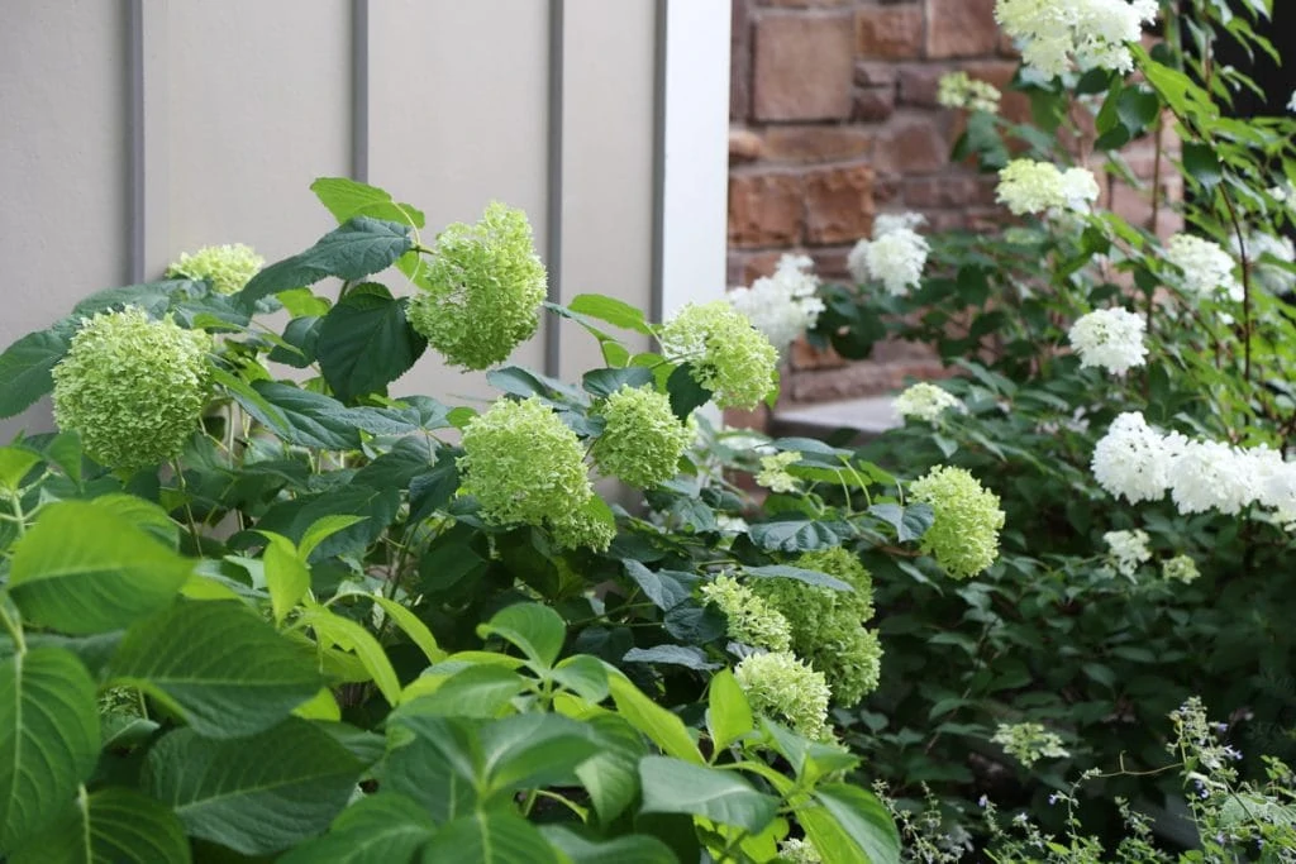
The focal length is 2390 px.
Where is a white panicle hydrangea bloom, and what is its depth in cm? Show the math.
Pixel: (1044, 187)
Edges: (1000, 185), (1097, 192)
Size in pixels = sqrt((1097 - 1000)**2 + (192 - 185)**2) = 97 px
Physical size ~ 13.6 cm
Depth = focal length * physical size / size in pixels = 2390 * 13.6 / 97 = 335.1 cm
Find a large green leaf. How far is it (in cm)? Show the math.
Pixel: (253, 786)
Edges: (142, 783), (355, 786)
Size in pixels = sqrt((355 - 142)**2 + (786 - 783)**2) = 213 px
Physical size ~ 14.6 cm
Depth = focal length * physical size / size in pixels = 2390 * 14.6 / 213 = 163.8 cm
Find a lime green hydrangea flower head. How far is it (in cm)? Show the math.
Pixel: (481, 289)
Edges: (453, 364), (510, 208)
Size in pixels = sqrt((510 - 453)**2 + (364 - 208)**2) = 166 px
Physical size ~ 15.5 cm
Depth = focal length * physical size / size in pixels = 2390 * 15.5 / 166 = 223.2 cm
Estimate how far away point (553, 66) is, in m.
2.94
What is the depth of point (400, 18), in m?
2.78
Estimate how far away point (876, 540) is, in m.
2.75
